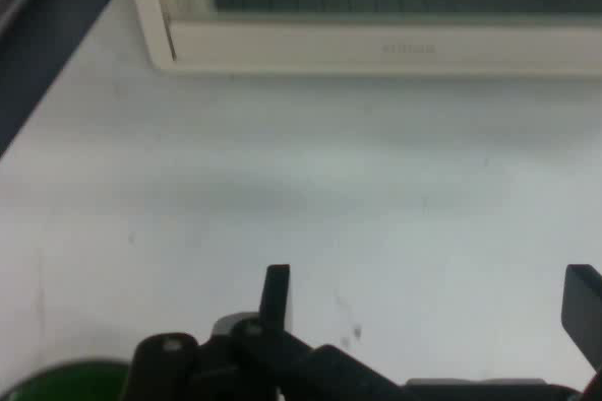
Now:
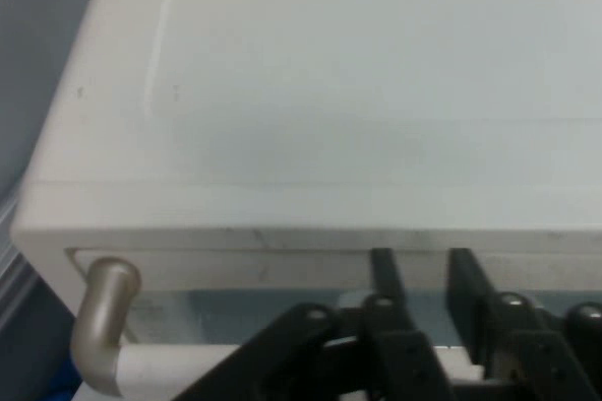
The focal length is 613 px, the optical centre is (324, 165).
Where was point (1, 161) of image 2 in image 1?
out of view
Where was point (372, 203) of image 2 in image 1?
out of view
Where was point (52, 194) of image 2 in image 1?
out of view
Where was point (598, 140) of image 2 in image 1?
out of view
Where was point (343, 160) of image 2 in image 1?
out of view
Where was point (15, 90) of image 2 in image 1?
out of view
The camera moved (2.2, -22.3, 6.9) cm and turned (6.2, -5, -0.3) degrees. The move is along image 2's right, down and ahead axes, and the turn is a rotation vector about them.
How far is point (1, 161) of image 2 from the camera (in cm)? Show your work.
Match in image 1: out of view, so can't triangulate
Estimated depth: about 65.4 cm
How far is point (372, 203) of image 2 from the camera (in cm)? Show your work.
Match in image 1: out of view, so can't triangulate
Estimated depth: about 25.3 cm
